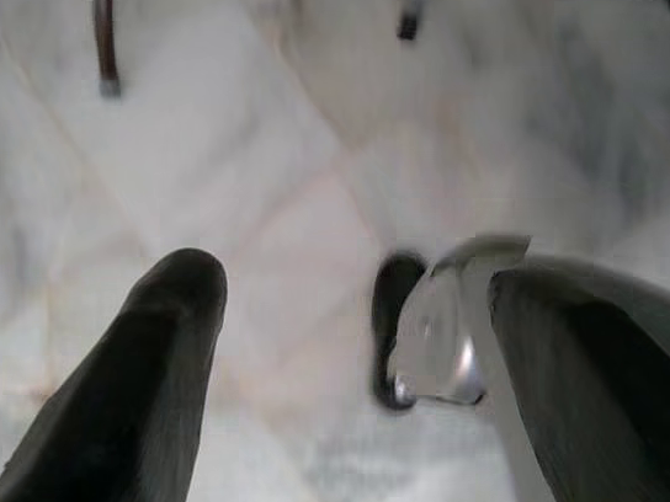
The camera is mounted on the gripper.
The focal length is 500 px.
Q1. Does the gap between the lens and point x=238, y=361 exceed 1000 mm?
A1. No

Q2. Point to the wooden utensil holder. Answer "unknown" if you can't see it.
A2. unknown

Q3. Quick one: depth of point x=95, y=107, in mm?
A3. Roughly 633 mm

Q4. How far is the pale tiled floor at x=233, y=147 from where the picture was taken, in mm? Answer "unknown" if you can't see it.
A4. Roughly 631 mm

